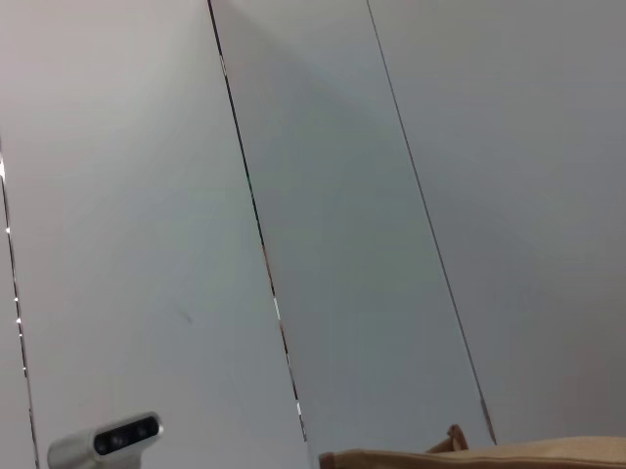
I want to know how far the spot at pixel (148, 358) is from the camera. [meters]
The spot at pixel (148, 358) appears at a camera distance of 0.882 m.
If I'm looking through this camera, how far away is the spot at pixel (594, 132) (meters)?
Seen from the camera, the spot at pixel (594, 132) lies at a depth of 0.531 m.
How far off is the spot at pixel (335, 158) from whoever took this picture (meters)?
Looking through the camera, the spot at pixel (335, 158) is about 0.857 m away.
Depth reading at the spot at pixel (604, 178) (meters)?
The range from the camera to the spot at pixel (604, 178) is 0.525 m.
Find the distance between the spot at pixel (84, 38) and the camera. [meters]
Measured from the camera, the spot at pixel (84, 38) is 0.991 m away.
What's the z-distance of the spot at pixel (551, 364) from the camera (meters)?
From the viewpoint of this photo, the spot at pixel (551, 364) is 0.588 m away.
depth of the spot at pixel (217, 61)
[meters]
By my estimate, the spot at pixel (217, 61) is 1.114 m from the camera.
So how far is the spot at pixel (594, 132) from the spot at pixel (335, 158) (meters)?
The straight-line distance between the spot at pixel (594, 132) and the spot at pixel (335, 158) is 0.394 m.
